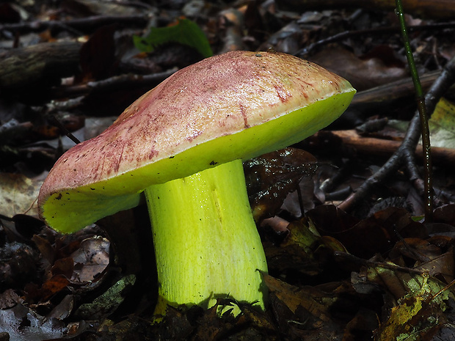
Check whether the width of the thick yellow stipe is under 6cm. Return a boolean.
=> True
